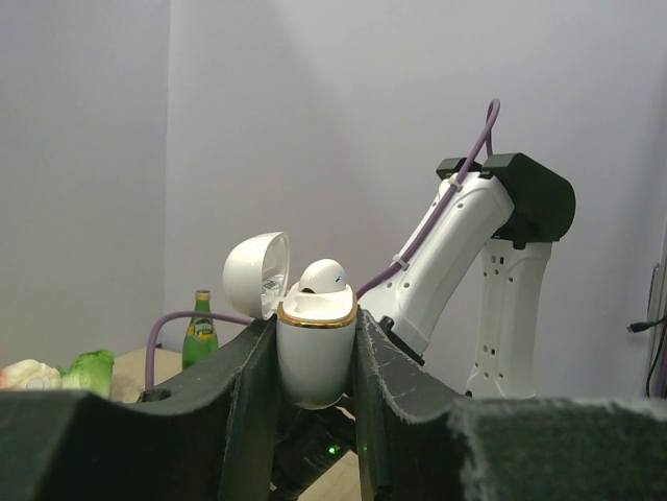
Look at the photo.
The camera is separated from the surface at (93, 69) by 0.767 metres.
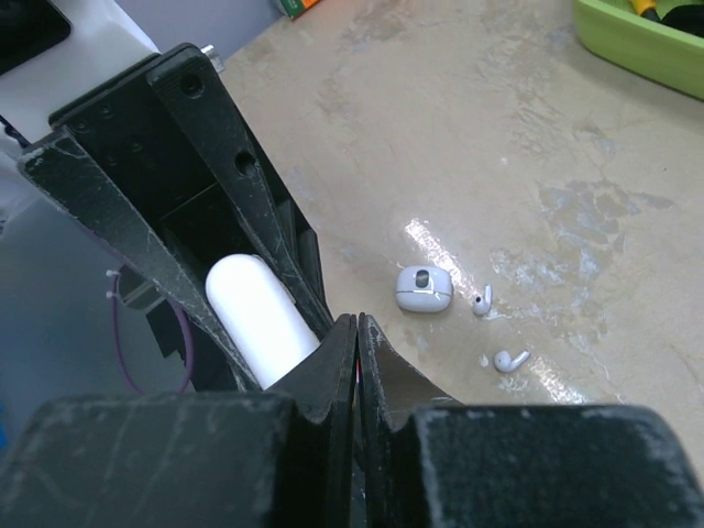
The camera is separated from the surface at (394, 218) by 0.476 metres.
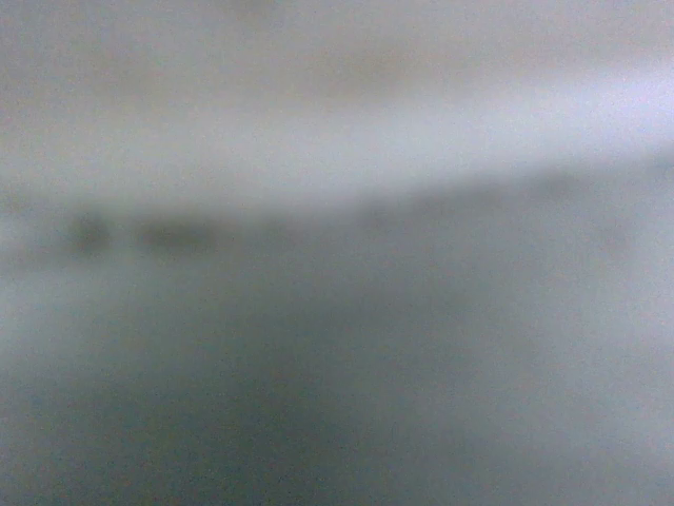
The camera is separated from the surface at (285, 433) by 0.026 metres.
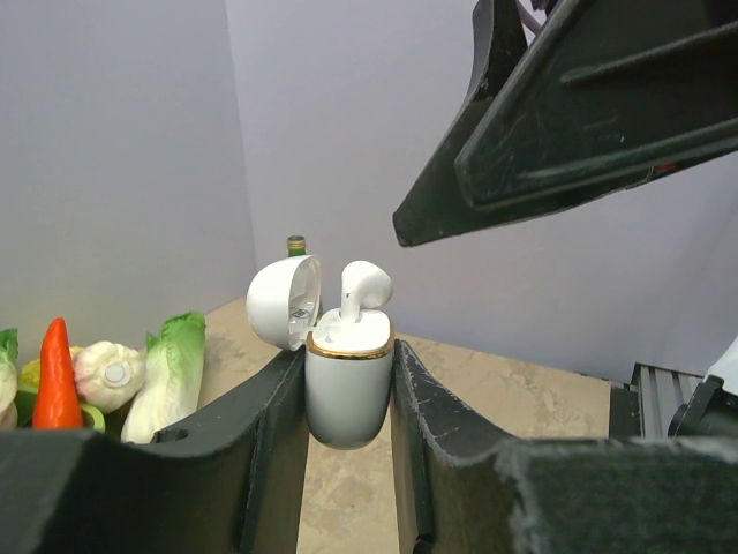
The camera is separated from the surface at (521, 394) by 0.621 metres.
